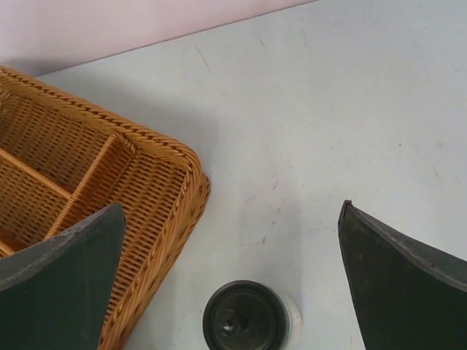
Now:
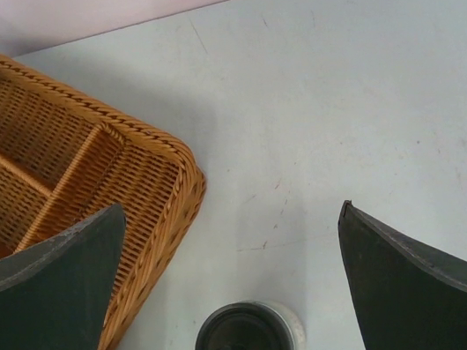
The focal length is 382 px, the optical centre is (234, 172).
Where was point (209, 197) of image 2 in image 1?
[213, 198]
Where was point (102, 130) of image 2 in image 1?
[116, 139]
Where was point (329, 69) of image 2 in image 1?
[319, 82]
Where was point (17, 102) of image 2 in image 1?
[37, 117]
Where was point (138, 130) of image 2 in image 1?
[149, 137]
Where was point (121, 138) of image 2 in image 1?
[133, 147]
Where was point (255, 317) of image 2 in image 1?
[256, 292]
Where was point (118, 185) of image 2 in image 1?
[130, 189]
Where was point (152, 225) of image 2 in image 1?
[162, 223]
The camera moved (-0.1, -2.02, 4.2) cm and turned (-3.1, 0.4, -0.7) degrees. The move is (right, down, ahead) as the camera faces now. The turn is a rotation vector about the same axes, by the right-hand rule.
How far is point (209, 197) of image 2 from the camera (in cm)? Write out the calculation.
Match in image 1: (213, 198)
Lens distortion: small
Without the rotation = (213, 198) rotated by (3.1, -0.4, 0.7) degrees = (210, 177)
Disparity in y = 177 − 197 = -20 px
Pixels from centre = 177 − 172 = 5 px
Depth = (focal length × move down − pixels from centre × move ahead) ÷ disparity = (382 × (-2.02) − 5 × 4.2) ÷ (-20) = (-771.64 − 21) ÷ (-20) = -792.64 ÷ (-20) = 39.6 cm
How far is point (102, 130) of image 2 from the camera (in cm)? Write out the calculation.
Match in image 1: (116, 139)
Lens distortion: small
Without the rotation = (116, 139) rotated by (3.1, -0.4, 0.7) degrees = (113, 116)
Disparity in y = 116 − 130 = -14 px
Pixels from centre = 116 − 172 = -56 px
Depth = (focal length × move down − pixels from centre × move ahead) ÷ disparity = (382 × (-2.02) − (-56) × 4.2) ÷ (-14) = (-771.64 − (-235.2)) ÷ (-14) = -536.44 ÷ (-14) = 38.3 cm
